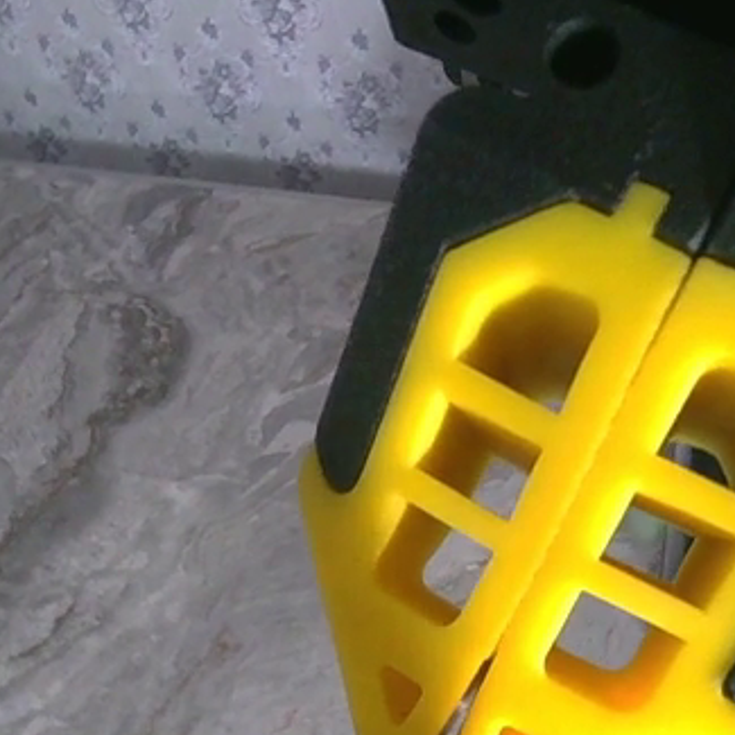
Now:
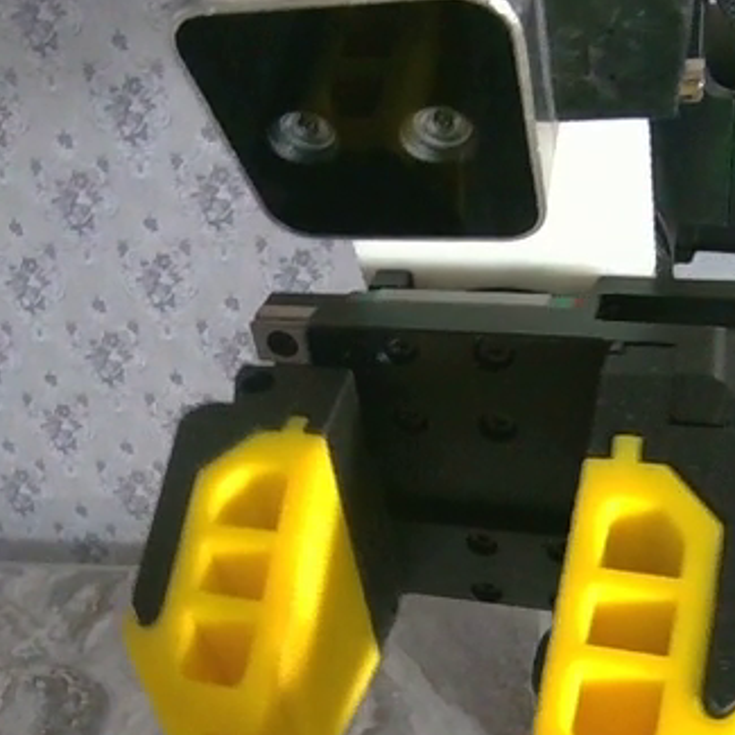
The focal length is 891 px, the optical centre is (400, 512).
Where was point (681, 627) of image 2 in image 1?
moved
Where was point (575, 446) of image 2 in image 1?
moved
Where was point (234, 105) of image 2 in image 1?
moved
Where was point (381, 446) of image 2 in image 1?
moved
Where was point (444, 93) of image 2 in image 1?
moved
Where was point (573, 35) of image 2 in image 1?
moved
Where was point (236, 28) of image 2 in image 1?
moved
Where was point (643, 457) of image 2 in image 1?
moved
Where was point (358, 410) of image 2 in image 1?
moved
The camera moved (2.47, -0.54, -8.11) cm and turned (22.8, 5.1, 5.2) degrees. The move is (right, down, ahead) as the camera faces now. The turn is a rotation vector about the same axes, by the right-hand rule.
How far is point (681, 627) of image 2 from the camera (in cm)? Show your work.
Match in image 1: it moved, so can't triangulate
Depth by eye ~ 11.3 cm
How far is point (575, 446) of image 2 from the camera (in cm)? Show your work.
Match in image 1: it moved, so can't triangulate
Depth by eye ~ 15.3 cm
